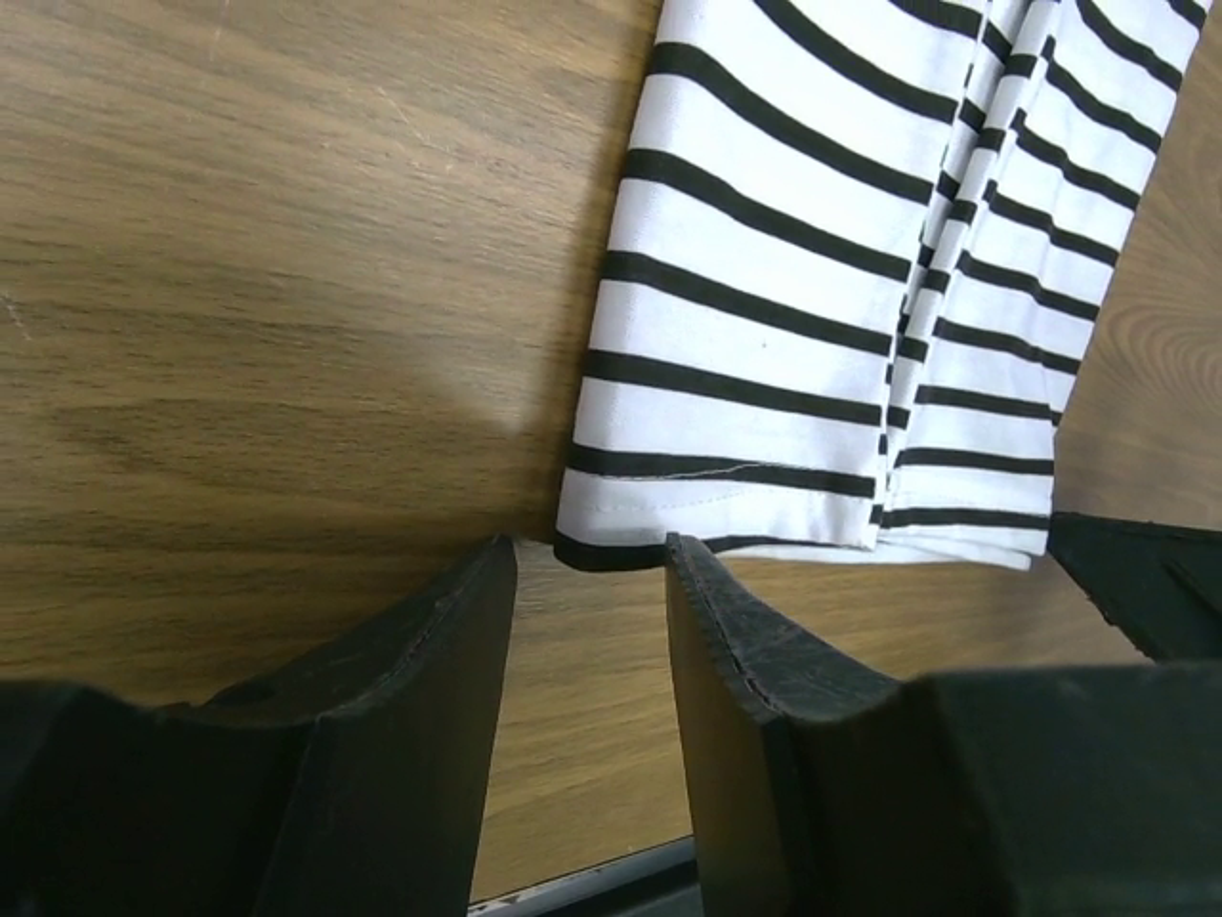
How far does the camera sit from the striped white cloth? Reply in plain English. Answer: Relative to the camera, the striped white cloth sits at a depth of 17.6 cm.
